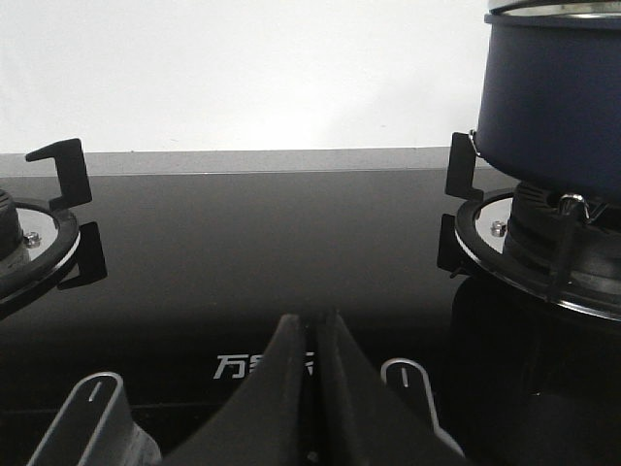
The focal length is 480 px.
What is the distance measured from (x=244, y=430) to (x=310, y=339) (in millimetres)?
45

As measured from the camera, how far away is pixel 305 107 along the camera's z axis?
21.35 inches

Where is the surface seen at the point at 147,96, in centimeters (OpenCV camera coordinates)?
(-18.0, -12.9, 52.8)

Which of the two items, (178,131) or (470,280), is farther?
(178,131)

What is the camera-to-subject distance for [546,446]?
0.619ft

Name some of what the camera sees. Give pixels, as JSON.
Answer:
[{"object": "glossy black hob", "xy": [252, 243]}]

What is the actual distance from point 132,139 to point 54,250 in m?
0.255

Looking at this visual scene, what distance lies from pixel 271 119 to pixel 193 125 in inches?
3.47

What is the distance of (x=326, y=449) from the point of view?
8.8 cm

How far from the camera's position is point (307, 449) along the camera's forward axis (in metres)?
0.103

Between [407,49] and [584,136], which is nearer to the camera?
[584,136]

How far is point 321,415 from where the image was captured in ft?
0.307

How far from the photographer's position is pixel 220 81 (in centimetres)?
52.5

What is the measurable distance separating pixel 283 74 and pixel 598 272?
1.219 feet

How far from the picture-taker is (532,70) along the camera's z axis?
24.8 cm

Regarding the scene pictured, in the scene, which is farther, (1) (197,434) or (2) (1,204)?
(2) (1,204)

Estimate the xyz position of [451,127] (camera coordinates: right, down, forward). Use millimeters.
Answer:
(164, -100, 559)

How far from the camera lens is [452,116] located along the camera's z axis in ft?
1.818
